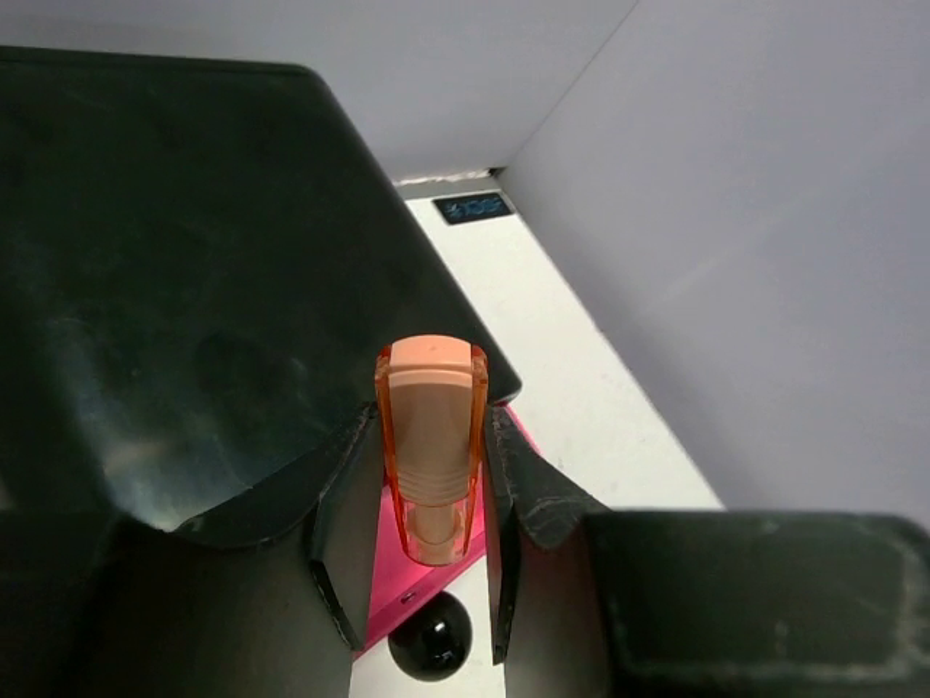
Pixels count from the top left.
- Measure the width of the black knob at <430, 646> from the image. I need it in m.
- Roughly 0.029 m.
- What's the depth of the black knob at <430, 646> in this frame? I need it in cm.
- Roughly 19.6 cm.
